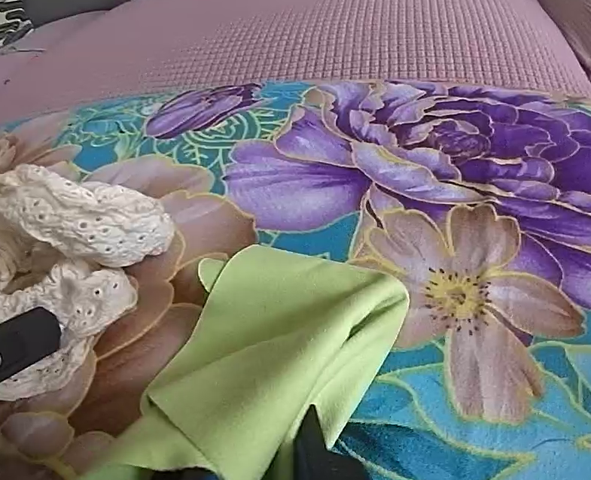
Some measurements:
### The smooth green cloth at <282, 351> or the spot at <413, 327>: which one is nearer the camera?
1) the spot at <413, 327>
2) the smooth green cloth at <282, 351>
2

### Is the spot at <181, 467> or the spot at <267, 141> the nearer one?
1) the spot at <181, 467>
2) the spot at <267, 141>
1

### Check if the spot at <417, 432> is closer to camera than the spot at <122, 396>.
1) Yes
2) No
1

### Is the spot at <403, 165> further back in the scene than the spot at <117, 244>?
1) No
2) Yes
2

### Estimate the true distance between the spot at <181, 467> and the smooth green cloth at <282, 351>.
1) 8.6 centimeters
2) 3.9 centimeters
2

